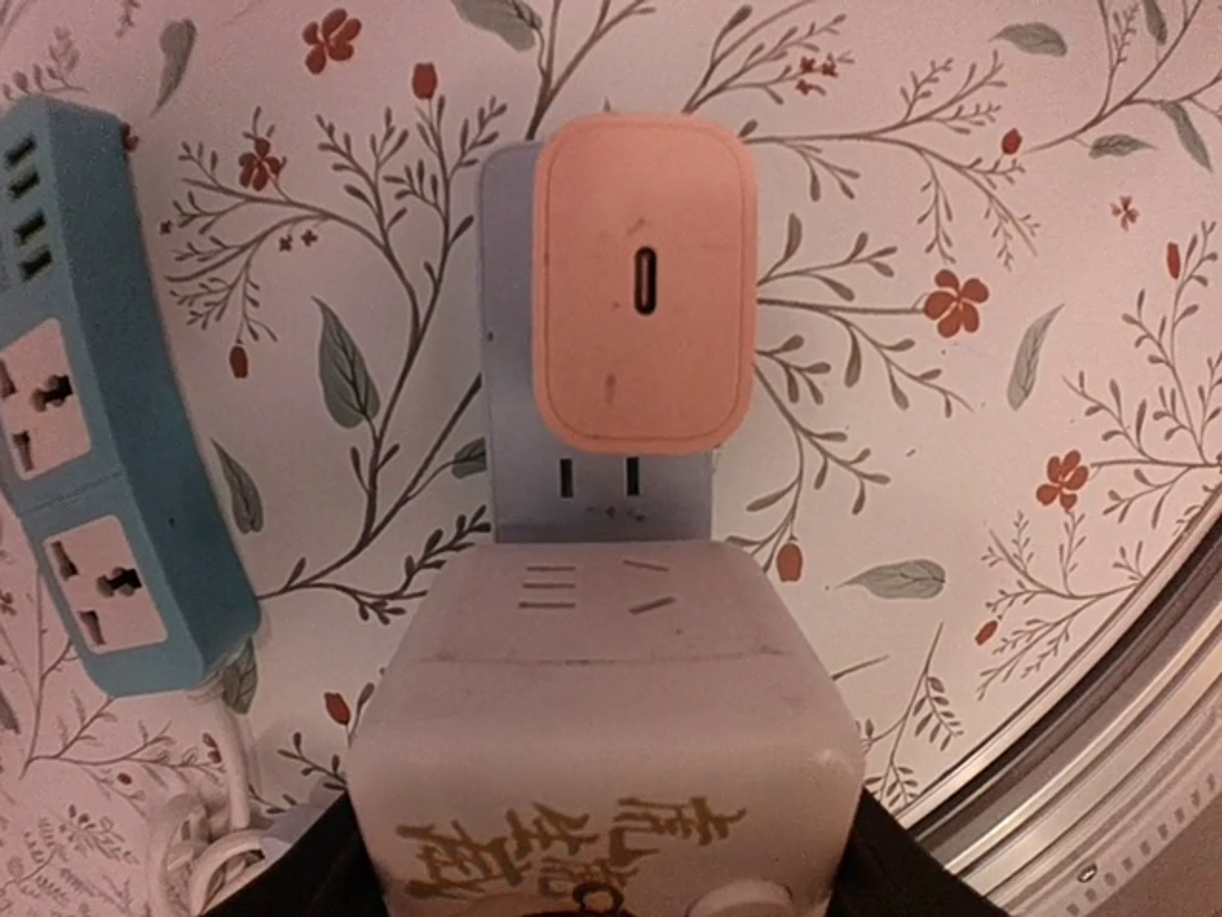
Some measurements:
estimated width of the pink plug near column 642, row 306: 2.7 centimetres
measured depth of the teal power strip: 12.2 centimetres
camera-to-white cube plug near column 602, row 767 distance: 5.9 centimetres
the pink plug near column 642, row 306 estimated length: 4.2 centimetres
